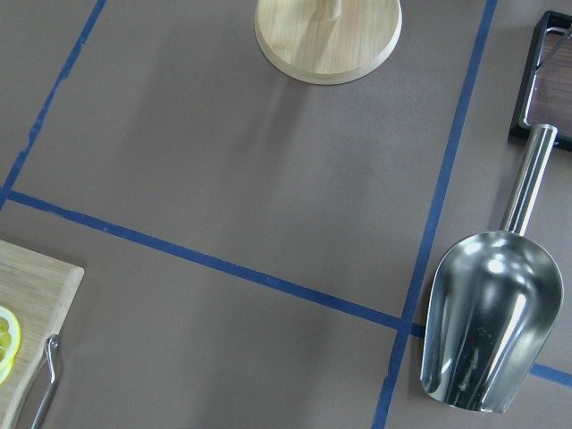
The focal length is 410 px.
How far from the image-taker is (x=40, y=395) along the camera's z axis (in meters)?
0.356

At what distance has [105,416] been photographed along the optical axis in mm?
352

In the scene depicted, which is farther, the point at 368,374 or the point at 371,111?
the point at 371,111

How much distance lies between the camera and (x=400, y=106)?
1.328 ft

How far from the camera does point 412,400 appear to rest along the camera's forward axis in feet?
1.127

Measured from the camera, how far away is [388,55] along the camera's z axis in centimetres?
41.8

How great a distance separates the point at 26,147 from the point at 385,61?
0.372 m

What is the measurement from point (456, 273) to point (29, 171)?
0.408 m

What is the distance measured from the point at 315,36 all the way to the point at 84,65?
242mm

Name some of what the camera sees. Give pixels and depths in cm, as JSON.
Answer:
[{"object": "metal scoop", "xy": [492, 323], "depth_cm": 32.8}]

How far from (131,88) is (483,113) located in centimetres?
35.1

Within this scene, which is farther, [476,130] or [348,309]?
[476,130]

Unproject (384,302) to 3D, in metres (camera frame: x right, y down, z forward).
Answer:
(0.086, 0.078, 0.363)

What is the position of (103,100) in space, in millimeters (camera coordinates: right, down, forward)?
(-188, -115, 422)

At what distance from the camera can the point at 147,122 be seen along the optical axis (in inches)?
16.29

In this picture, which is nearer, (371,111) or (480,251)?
(480,251)

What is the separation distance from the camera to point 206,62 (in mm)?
427

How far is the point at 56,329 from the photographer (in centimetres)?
36.5
